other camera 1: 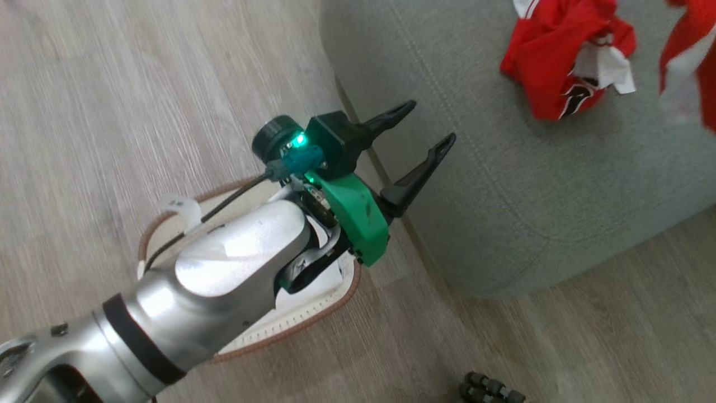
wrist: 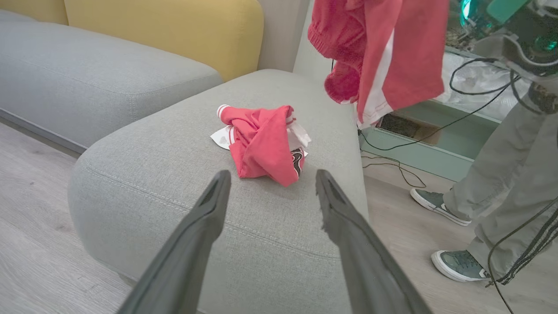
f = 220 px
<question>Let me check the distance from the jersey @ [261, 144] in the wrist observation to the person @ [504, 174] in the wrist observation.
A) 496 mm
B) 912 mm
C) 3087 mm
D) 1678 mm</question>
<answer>B</answer>
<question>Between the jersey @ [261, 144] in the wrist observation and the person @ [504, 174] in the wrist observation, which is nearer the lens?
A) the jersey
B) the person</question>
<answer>A</answer>
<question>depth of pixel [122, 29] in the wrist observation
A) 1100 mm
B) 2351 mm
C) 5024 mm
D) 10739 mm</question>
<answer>A</answer>
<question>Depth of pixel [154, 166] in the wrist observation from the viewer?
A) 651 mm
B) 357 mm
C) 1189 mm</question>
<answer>B</answer>
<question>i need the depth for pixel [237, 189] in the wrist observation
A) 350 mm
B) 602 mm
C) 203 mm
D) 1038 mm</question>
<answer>A</answer>
